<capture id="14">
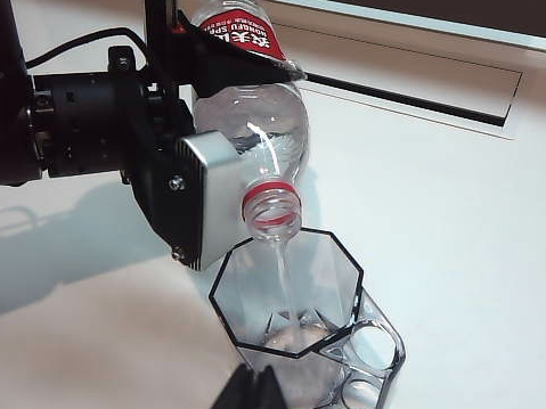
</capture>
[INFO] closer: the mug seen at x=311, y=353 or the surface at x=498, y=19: the mug seen at x=311, y=353
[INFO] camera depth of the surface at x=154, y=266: 0.419m
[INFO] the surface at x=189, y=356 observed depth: 0.365m
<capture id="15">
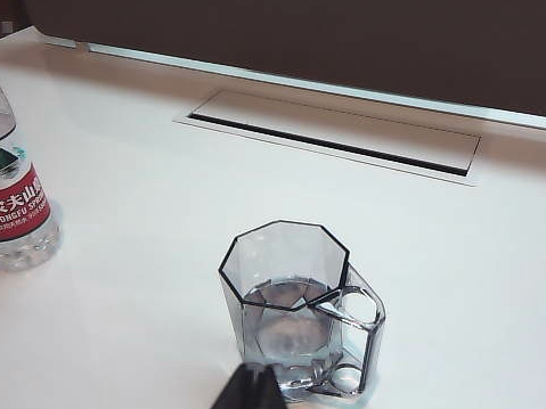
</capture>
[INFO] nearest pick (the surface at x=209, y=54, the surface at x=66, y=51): the surface at x=209, y=54
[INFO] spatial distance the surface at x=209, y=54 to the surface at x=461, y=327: 0.560m
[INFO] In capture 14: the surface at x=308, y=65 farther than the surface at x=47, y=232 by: 0.124m
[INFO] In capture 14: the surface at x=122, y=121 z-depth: 0.279m
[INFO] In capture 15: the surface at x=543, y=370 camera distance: 0.365m
